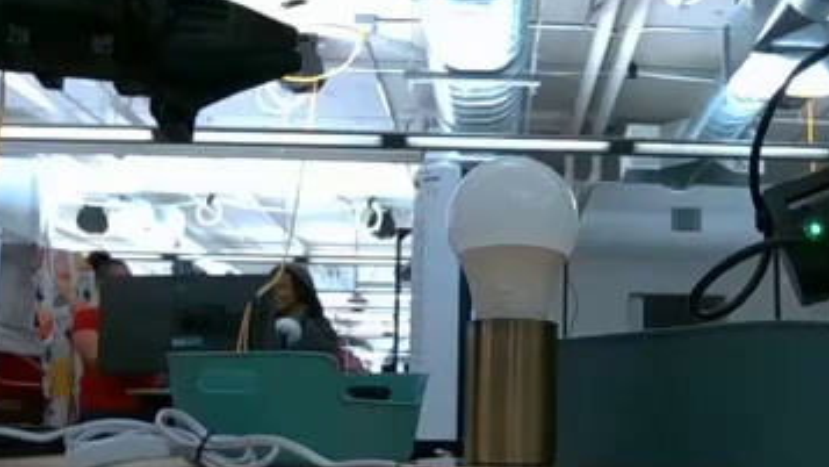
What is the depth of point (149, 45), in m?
0.459
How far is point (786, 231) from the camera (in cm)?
44.2
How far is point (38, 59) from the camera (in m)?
0.416
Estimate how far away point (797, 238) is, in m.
0.439
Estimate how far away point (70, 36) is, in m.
0.409
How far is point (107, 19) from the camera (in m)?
0.374
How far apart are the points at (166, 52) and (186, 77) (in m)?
0.051
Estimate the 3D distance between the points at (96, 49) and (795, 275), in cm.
41.0
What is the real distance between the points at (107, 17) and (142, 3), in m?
0.028
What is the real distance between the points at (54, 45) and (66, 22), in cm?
1.5
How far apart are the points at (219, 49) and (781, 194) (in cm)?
33.8
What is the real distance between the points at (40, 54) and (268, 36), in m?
0.122
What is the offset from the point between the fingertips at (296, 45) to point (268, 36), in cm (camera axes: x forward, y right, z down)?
-2.2, -1.0, 0.3
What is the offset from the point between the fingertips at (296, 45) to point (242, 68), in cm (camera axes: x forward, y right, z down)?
0.6, -3.4, 1.2
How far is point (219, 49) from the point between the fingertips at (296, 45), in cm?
4.9
